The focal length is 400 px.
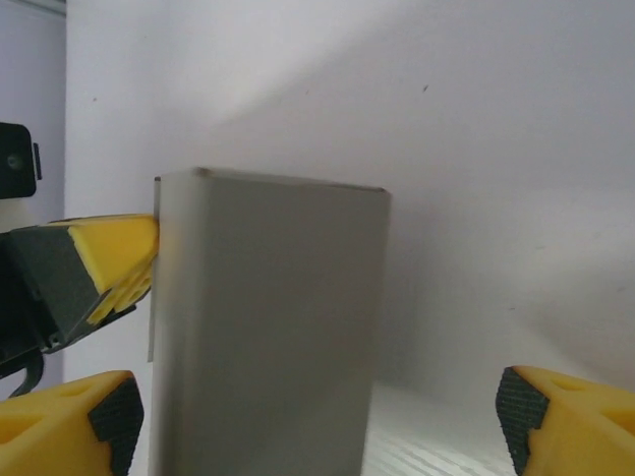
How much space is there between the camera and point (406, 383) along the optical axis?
136 millimetres

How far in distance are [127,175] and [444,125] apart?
12.35 inches

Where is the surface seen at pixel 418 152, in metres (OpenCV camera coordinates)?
(0.033, -0.028, 0.131)

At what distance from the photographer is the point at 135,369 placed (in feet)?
1.140

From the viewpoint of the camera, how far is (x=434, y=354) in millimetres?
128

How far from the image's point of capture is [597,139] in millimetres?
94

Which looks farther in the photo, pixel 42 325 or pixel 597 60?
pixel 42 325

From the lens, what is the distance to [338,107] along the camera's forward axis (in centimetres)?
15.8

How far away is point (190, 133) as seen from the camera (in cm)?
25.8

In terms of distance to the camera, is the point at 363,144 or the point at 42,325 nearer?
the point at 363,144

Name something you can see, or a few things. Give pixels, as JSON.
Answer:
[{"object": "grey box", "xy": [265, 330]}]

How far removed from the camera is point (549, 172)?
0.102m

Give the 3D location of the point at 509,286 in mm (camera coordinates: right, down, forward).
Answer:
(53, 13, 110)

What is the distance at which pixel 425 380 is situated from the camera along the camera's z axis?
0.130 metres

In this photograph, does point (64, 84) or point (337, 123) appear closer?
point (337, 123)

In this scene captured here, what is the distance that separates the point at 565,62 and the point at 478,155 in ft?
0.099

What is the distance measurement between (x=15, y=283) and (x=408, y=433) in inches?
6.87

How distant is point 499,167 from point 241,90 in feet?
0.485
